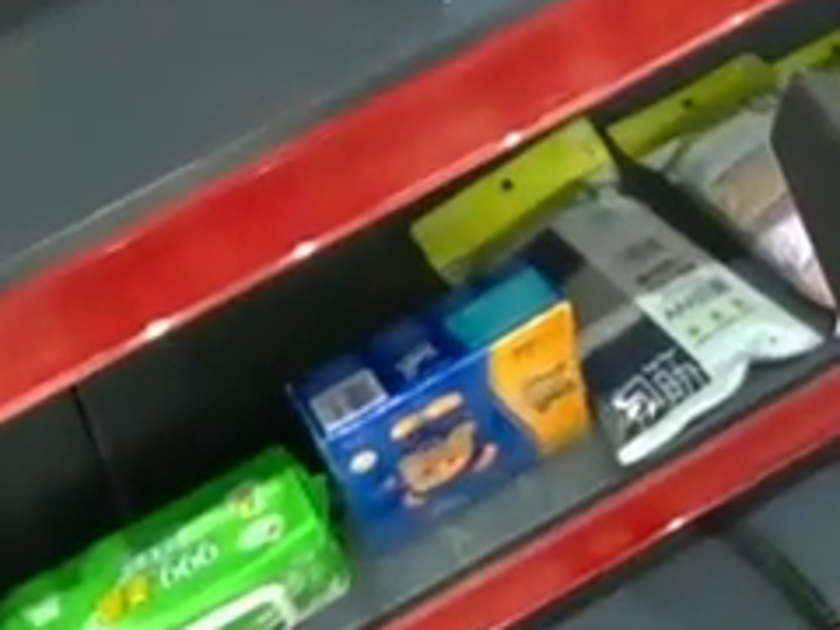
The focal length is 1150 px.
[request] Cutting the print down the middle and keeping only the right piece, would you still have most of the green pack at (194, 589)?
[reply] no
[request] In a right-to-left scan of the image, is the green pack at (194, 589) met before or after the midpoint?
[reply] after
